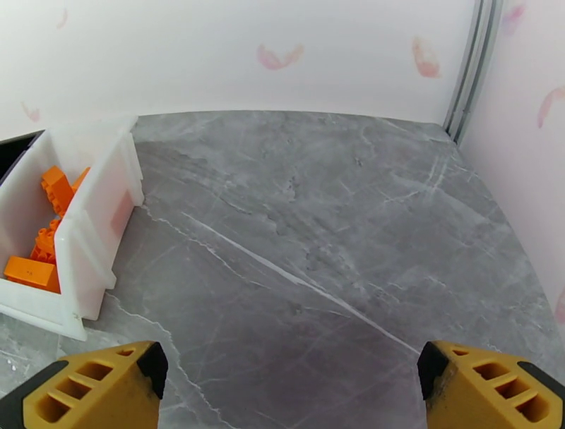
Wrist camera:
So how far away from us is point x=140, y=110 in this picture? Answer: 0.400 metres, roughly.
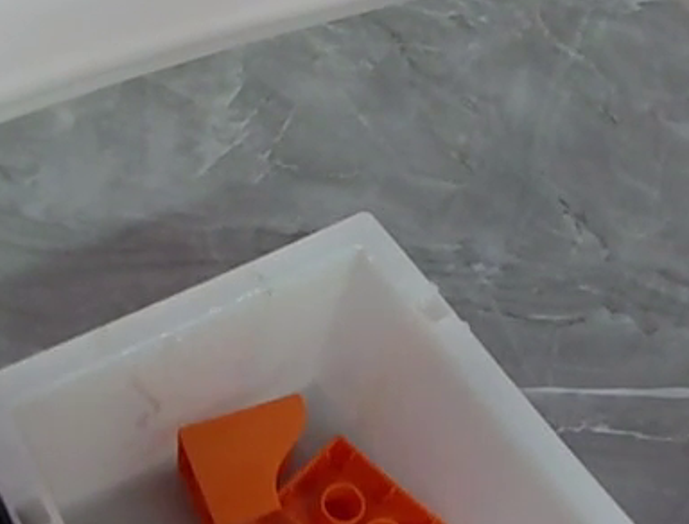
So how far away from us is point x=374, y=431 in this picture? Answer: 0.235 metres, roughly.
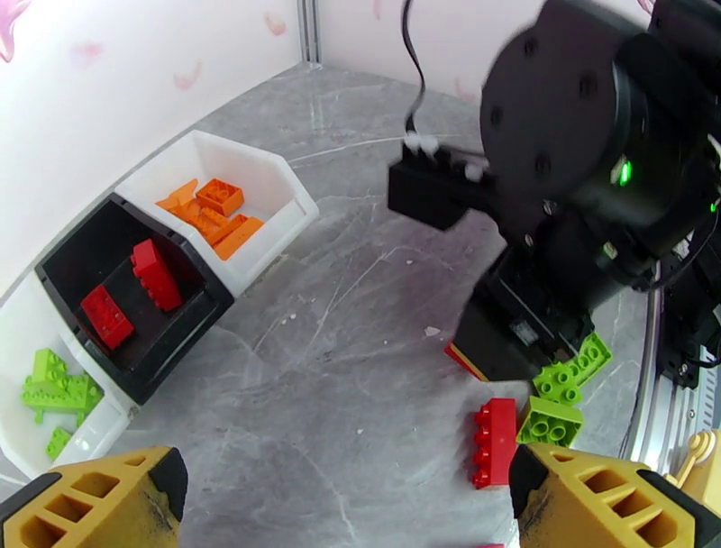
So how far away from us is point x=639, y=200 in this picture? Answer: 0.087 metres, roughly.
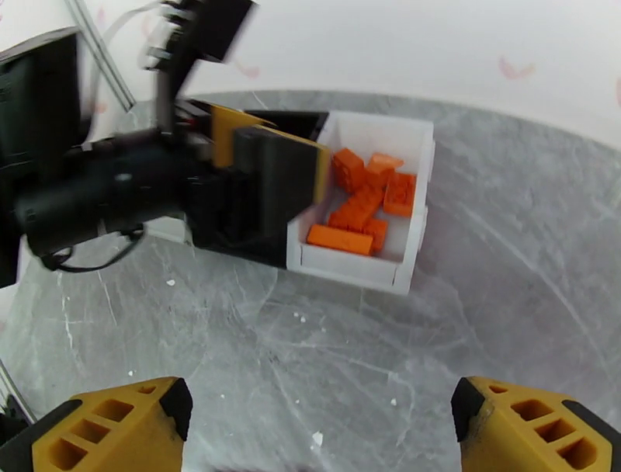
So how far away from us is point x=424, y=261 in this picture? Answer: 0.329 metres, roughly.
